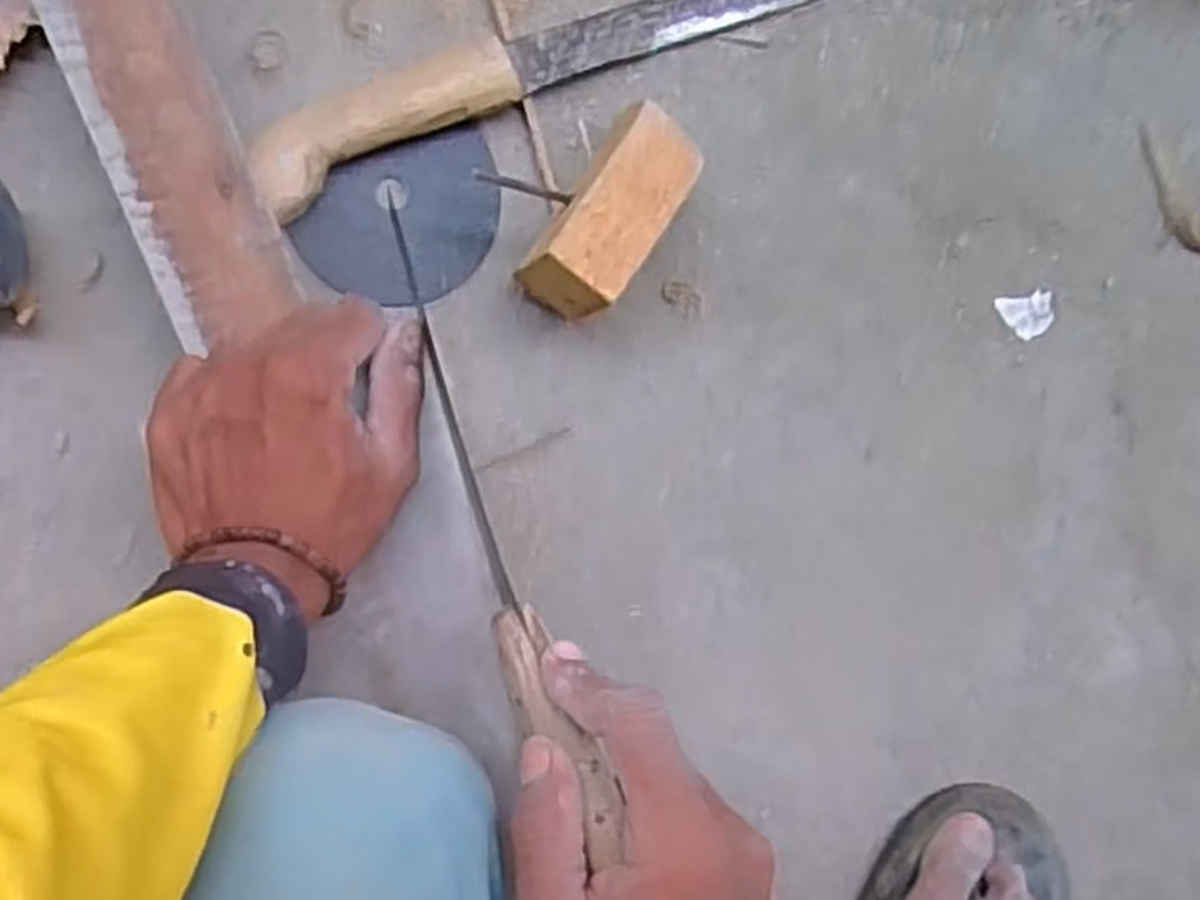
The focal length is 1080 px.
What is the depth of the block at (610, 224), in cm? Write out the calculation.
Edges: (678, 123), (551, 311)
Real span: about 10.7 cm
Apparent span = sqrt((678 - 551)^2 + (311 - 123)^2) = 227 px
Depth = focal length * real span / apparent span = 1080 * 10.7 / 227 = 50.9 cm
